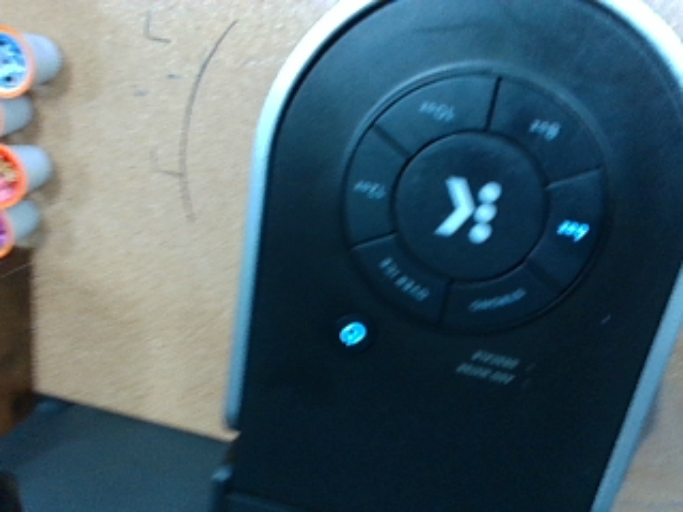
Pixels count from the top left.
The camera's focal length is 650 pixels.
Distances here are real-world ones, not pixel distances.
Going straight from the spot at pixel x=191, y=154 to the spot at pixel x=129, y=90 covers 0.07 m.
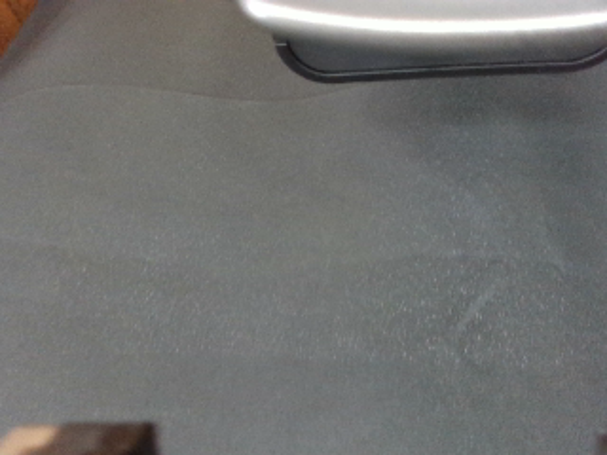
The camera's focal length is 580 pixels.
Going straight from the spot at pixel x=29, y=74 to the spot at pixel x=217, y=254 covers 0.23 m.
